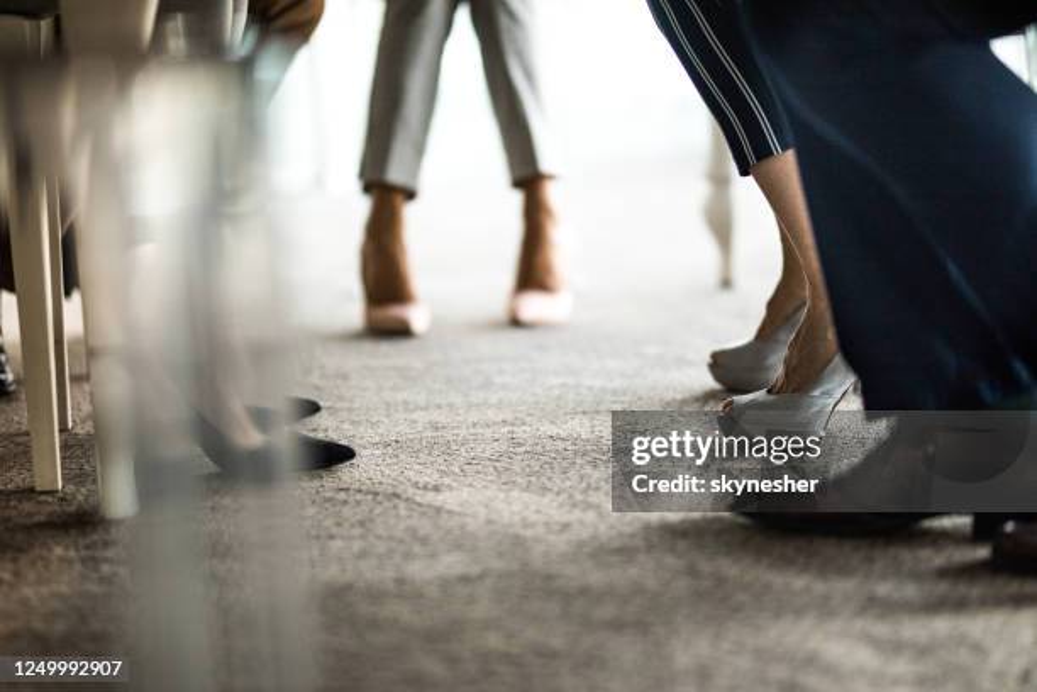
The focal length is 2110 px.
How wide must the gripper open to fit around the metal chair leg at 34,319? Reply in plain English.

Around 0.03m, I'd say.

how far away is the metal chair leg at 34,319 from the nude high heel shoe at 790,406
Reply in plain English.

That's roughly 0.82m.

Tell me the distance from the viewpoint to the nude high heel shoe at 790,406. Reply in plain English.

2.27m.

